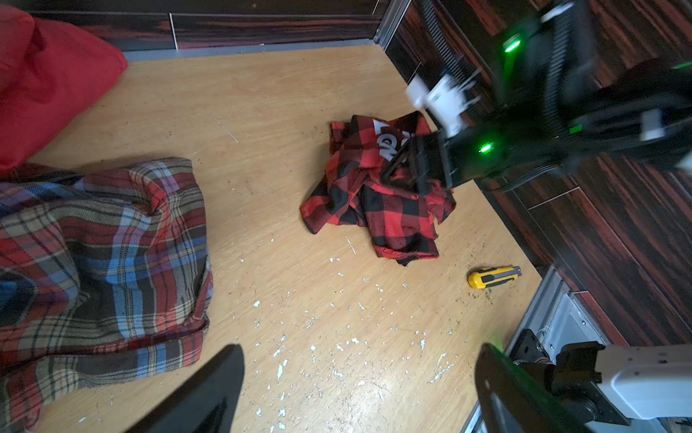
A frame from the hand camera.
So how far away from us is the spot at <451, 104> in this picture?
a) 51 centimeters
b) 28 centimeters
b
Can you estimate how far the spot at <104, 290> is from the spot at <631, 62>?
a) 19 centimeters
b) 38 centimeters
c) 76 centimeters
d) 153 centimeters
c
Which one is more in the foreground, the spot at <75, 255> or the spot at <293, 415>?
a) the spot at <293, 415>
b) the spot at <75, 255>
b
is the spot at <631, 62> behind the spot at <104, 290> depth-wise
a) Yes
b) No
a
